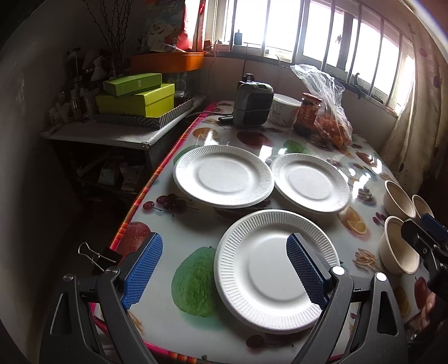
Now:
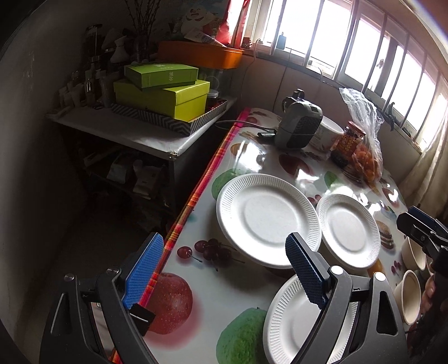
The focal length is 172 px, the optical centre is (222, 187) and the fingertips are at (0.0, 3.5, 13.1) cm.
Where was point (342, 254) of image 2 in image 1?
[302, 201]
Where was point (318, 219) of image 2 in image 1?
[270, 173]
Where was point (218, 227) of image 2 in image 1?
[175, 184]
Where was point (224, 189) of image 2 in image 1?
[181, 158]
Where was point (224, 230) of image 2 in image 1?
[180, 186]
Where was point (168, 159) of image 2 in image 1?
[142, 148]
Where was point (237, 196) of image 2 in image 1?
[193, 162]
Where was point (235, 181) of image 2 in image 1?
[191, 152]
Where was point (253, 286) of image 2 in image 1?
[205, 227]
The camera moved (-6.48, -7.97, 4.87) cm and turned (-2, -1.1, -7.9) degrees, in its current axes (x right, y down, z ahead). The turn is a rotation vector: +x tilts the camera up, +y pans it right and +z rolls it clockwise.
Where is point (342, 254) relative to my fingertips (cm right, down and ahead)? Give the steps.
Match in image 1: (302, 201)
Lens distortion: too large to triangulate
Depth ≈ 22.0 cm
Right of the camera ≈ 19.9 cm
Down from the camera ≈ 11.0 cm
Offset = (right, down, depth) - fingertips = (19.9, 11.0, 22.0) - (0.0, 3.5, 13.1) = (19.9, 7.5, 8.9) cm
Between the fingers? no
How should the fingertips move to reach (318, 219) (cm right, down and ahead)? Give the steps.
Match in image 1: (270, 173)
Lens distortion: too large to triangulate
Depth ≈ 25.8 cm
Right of the camera ≈ 16.3 cm
Down from the camera ≈ 5.5 cm
Offset = (right, down, depth) - fingertips = (16.3, 5.5, 25.8) - (0.0, 3.5, 13.1) = (16.3, 2.0, 12.7) cm
Between the fingers? no
